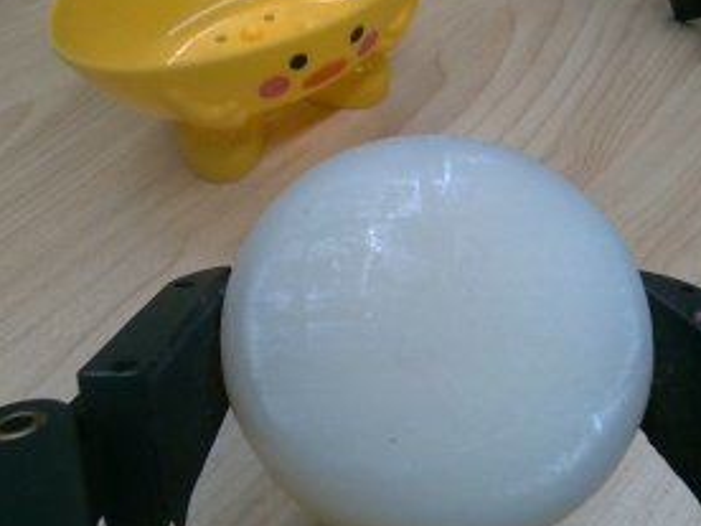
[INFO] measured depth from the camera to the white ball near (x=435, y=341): 0.076 m
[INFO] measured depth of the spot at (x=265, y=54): 0.152 m
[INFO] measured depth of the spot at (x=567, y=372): 0.075 m
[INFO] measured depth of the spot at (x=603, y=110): 0.221 m
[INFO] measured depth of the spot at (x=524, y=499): 0.070 m
